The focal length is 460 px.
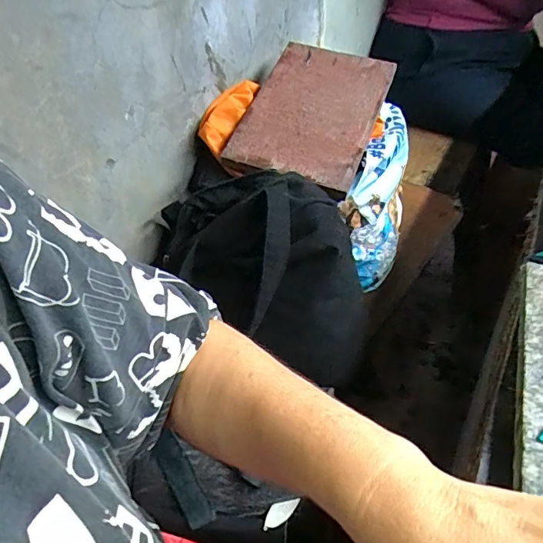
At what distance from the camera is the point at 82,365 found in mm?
242

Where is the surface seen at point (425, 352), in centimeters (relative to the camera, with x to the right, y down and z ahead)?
(39.9, 21.0, 119.0)

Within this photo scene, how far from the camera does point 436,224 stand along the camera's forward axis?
2.771 feet

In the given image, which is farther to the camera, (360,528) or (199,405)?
(199,405)

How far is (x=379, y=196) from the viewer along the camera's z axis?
2.155 ft

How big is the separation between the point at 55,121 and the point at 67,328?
1.200 ft

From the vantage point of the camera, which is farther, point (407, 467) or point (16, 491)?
point (407, 467)

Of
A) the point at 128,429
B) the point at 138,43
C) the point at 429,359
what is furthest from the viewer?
the point at 429,359

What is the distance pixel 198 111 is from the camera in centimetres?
69.9

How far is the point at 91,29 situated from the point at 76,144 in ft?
0.420

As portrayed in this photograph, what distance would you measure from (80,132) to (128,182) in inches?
4.11

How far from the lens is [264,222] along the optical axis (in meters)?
0.535

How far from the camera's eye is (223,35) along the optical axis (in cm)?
70.0

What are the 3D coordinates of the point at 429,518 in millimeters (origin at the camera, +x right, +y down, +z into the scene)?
(63, 99, 184)

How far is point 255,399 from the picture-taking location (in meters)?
0.272

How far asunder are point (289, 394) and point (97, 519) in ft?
0.374

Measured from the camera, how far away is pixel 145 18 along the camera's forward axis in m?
0.563

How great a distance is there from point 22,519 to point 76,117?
0.450 m

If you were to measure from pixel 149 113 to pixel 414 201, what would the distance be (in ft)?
1.638

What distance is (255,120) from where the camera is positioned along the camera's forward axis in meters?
0.686

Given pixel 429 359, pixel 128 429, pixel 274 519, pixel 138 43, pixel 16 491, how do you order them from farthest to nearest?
pixel 429 359 > pixel 138 43 > pixel 274 519 > pixel 128 429 > pixel 16 491

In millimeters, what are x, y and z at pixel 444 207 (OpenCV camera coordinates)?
(316, -118, 842)

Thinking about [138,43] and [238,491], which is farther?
[138,43]
